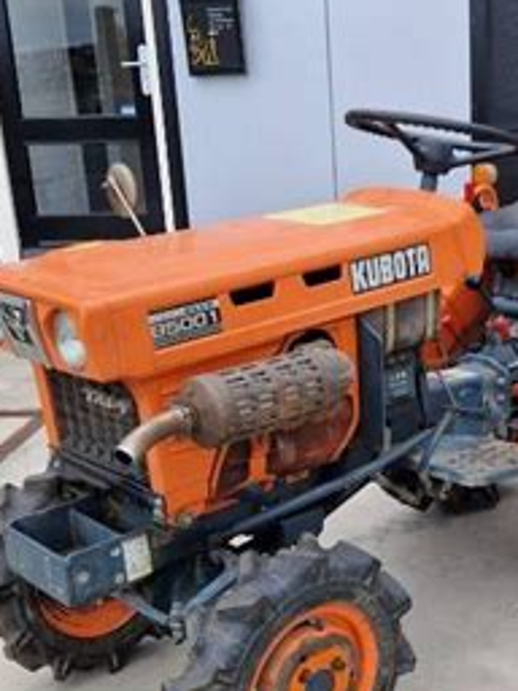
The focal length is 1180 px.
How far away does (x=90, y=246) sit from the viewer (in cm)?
262

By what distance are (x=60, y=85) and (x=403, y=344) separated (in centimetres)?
471

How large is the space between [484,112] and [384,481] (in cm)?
363

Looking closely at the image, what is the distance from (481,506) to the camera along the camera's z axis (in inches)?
141

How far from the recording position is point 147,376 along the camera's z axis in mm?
2182

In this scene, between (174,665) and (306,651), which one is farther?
(174,665)

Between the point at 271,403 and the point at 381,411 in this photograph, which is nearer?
the point at 271,403

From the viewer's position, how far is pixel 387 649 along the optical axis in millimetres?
2299

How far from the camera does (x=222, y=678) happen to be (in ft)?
6.73

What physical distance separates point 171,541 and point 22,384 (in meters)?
3.16

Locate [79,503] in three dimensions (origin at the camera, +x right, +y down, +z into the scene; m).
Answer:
(-0.39, 0.34, 2.56)

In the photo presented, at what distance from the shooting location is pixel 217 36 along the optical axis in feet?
20.9

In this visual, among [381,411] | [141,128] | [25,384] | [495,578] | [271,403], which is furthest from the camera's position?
[141,128]

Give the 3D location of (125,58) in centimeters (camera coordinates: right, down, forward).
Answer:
(-71, -154, 677)

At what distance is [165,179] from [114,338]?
4.70 meters

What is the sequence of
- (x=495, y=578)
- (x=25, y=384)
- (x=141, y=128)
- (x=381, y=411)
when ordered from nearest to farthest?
(x=381, y=411)
(x=495, y=578)
(x=25, y=384)
(x=141, y=128)

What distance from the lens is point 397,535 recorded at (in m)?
3.43

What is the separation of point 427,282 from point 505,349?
0.62m

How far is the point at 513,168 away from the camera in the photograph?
646cm

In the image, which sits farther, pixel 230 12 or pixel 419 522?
pixel 230 12

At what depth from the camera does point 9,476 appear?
4208 millimetres

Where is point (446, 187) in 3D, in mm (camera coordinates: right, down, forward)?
(1016, -840, 6437)

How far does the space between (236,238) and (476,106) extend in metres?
4.06
